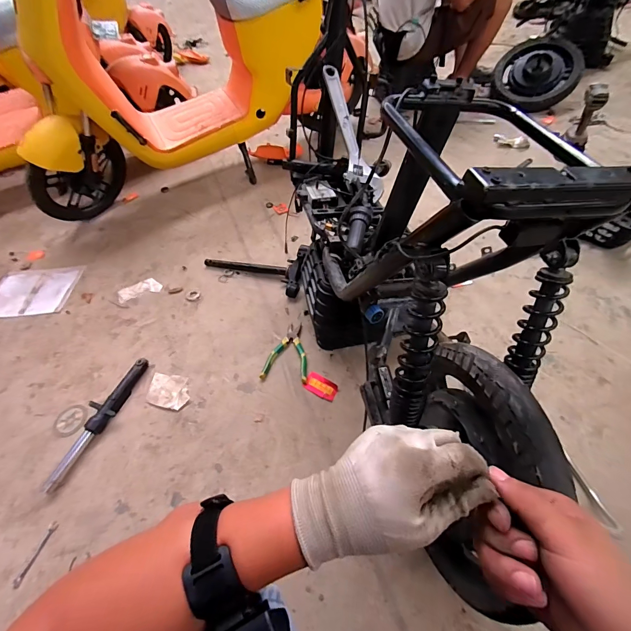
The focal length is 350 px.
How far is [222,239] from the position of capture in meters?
1.405

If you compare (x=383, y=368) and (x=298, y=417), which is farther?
(x=298, y=417)

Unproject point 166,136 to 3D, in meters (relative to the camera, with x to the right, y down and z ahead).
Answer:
(-0.641, -0.767, 1.485)

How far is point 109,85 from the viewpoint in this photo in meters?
1.273

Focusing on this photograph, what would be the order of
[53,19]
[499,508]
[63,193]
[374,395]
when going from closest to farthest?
[499,508] < [374,395] < [53,19] < [63,193]

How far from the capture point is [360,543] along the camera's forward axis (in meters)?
0.245

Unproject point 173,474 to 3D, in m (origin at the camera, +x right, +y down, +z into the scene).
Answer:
(-0.333, 0.372, 0.810)

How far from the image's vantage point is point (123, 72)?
1.725 m

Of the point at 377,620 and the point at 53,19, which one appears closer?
the point at 377,620

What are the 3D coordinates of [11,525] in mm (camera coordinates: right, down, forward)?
(-685, 473, 780)

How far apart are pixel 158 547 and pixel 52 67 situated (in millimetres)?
1497

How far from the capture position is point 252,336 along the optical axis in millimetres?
1075

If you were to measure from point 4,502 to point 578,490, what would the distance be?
1303 mm

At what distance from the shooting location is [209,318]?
112.8cm

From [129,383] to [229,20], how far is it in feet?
4.295

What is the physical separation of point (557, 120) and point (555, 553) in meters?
2.353

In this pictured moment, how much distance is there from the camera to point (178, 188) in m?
1.732

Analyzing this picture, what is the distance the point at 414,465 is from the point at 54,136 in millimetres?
1620

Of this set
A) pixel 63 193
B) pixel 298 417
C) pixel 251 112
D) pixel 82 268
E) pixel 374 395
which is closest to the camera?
pixel 374 395

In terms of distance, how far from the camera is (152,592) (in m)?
0.256

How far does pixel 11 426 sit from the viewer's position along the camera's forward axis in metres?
0.952

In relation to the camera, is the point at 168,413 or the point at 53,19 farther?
the point at 53,19

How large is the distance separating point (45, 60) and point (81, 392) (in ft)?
3.485
